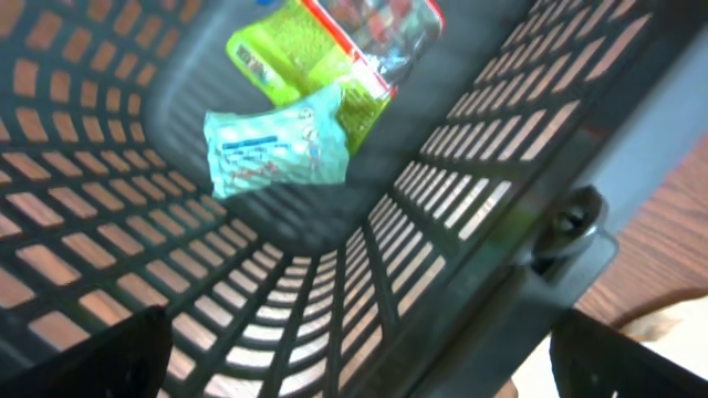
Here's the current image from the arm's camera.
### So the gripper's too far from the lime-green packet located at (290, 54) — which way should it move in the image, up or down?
up

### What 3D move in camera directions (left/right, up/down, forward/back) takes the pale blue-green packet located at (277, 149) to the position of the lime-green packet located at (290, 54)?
right 10 millimeters; up 85 millimeters; forward 6 millimeters

